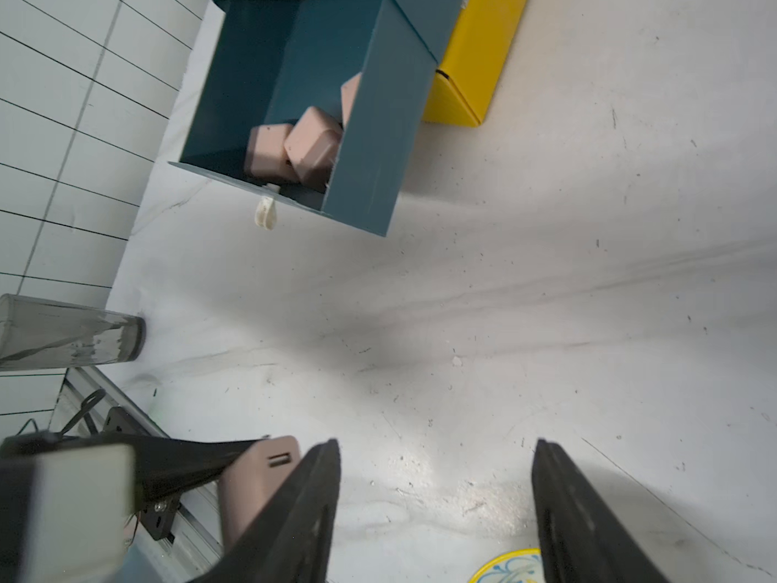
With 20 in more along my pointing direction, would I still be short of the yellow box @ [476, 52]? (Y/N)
N
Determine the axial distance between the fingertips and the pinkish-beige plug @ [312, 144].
Close to 20.2 cm.
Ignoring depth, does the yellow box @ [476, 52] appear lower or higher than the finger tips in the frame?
The yellow box @ [476, 52] is higher in the frame.
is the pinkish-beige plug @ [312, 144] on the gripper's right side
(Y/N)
N
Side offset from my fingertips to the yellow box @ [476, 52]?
Best guess: 2.8 cm to the right.
